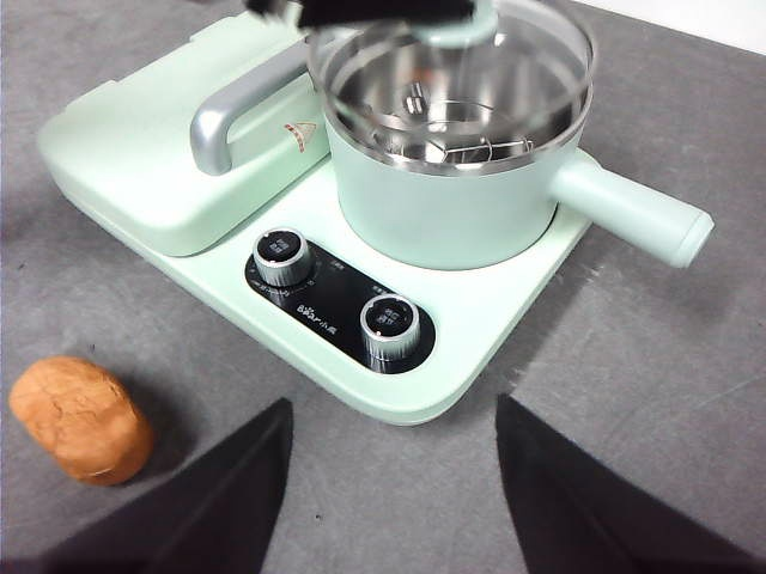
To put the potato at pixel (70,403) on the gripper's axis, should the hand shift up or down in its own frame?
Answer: Down
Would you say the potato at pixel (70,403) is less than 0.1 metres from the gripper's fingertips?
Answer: Nope
